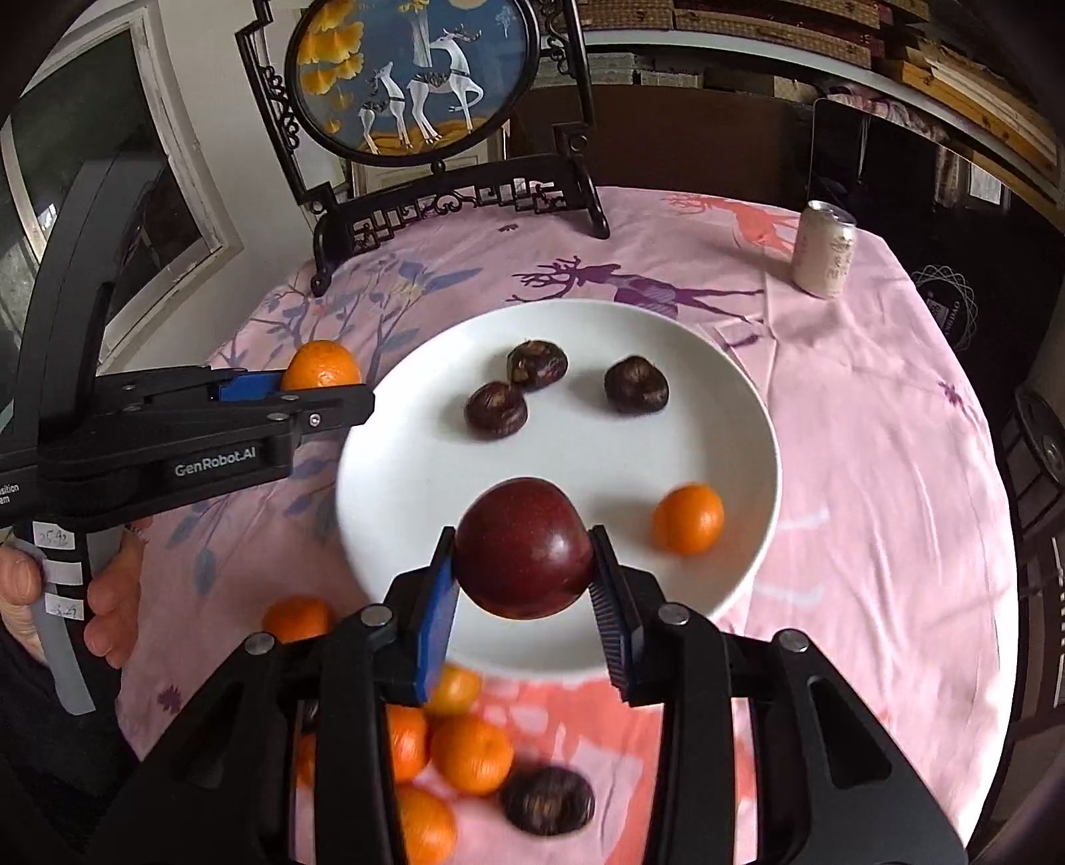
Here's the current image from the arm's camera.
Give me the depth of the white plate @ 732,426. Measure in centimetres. 22.1 cm, roughly.
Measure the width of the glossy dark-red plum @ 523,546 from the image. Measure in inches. Something like 1.4 in.
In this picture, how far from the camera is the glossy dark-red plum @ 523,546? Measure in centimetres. Close to 9.6 cm.
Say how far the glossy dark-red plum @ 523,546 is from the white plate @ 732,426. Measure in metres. About 0.178 m, straight-line.
